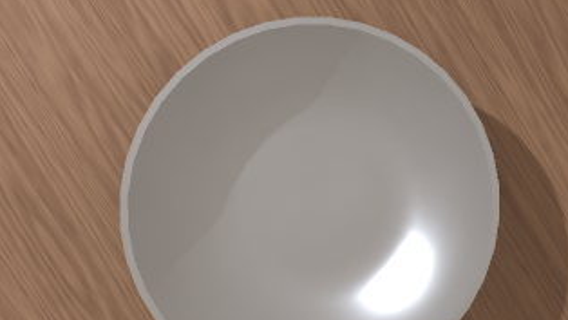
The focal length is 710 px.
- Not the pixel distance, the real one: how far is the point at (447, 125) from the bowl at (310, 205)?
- ~71 millimetres
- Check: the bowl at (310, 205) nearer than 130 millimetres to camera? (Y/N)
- N
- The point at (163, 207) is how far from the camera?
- ~305 millimetres
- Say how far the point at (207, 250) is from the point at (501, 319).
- ~139 millimetres
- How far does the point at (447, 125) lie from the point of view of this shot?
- ~300 millimetres
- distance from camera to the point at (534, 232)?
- ~327 millimetres
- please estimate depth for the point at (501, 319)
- ~329 millimetres
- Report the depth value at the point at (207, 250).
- ~317 millimetres
